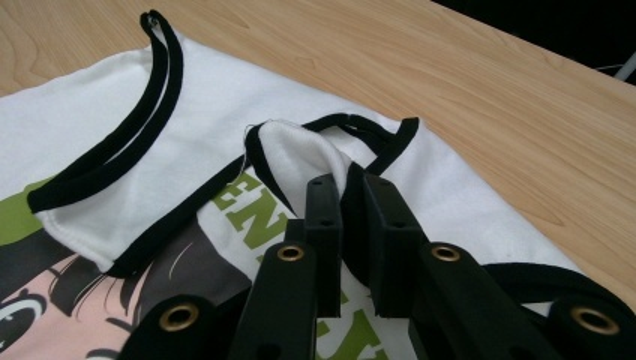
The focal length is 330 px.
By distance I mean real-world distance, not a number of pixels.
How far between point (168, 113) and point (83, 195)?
7.8 cm

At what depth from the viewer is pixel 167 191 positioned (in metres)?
0.161

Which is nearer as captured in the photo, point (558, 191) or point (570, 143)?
point (558, 191)

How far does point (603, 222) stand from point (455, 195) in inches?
3.86

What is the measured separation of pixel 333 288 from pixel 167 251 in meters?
0.103

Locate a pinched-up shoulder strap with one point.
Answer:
(296,150)

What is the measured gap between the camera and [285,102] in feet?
0.667

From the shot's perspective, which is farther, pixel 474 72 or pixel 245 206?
pixel 474 72

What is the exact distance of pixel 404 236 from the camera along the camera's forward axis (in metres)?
0.067

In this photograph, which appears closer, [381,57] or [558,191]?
[558,191]

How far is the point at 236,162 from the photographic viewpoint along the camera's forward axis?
175 millimetres

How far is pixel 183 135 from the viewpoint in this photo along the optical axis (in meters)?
0.187

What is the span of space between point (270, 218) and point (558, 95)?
0.796ft

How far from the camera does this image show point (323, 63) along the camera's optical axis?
0.846ft

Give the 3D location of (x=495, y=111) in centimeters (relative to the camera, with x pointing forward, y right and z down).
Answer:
(23.1, 12.7, -4.8)

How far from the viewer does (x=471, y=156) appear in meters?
0.200

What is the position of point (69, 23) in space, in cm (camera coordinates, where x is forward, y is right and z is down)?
(27.7, -21.2, -13.4)

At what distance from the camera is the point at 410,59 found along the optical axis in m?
0.270
